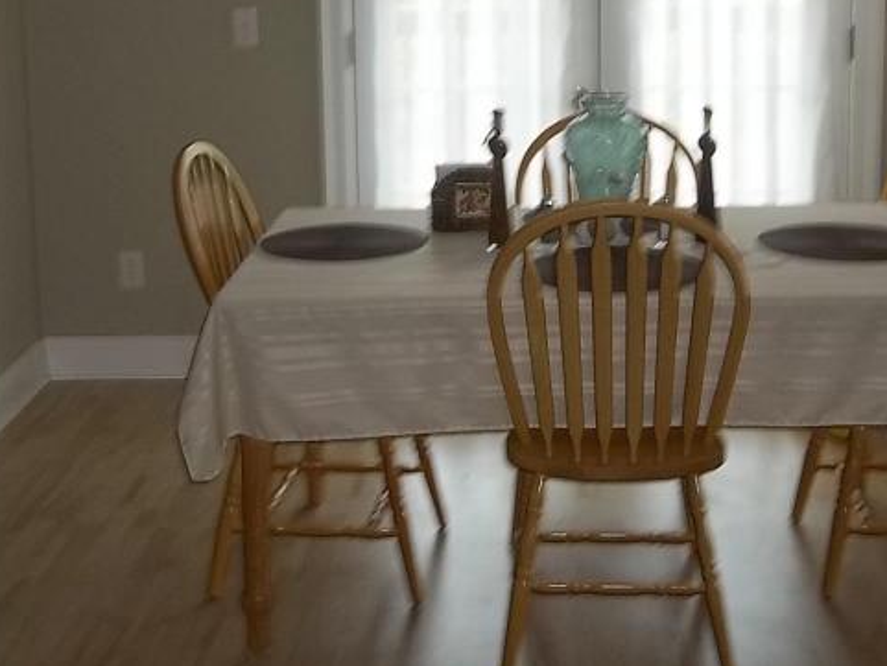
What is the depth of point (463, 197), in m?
3.327
